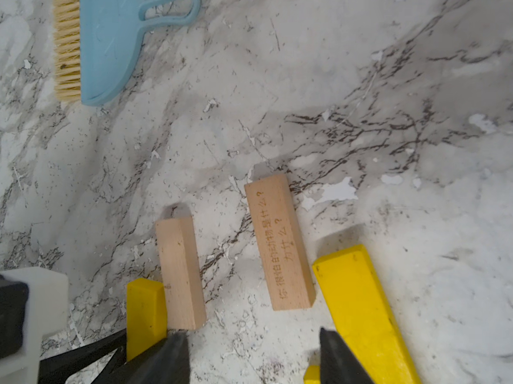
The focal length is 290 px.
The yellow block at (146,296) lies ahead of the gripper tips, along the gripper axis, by 3.8 in.
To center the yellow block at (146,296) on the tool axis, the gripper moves 3.0 in to the left and 3.1 in down.
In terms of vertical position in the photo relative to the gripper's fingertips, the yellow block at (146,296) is further up.
